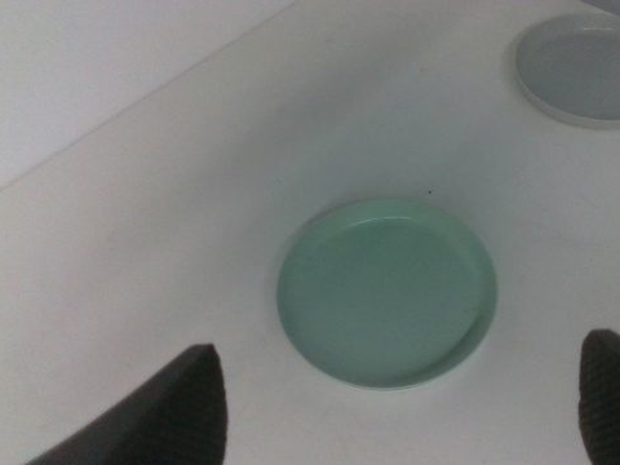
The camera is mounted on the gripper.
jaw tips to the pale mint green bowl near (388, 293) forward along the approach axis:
0.362 m
